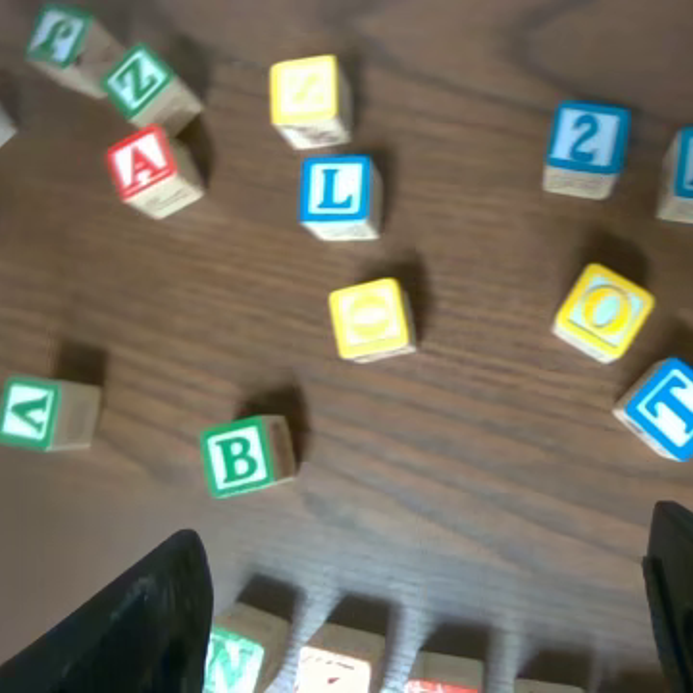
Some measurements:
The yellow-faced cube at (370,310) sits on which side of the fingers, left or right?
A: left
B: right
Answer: A
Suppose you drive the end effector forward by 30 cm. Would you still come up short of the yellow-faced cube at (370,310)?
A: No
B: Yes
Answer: A
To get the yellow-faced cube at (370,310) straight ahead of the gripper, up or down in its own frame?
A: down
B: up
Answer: A
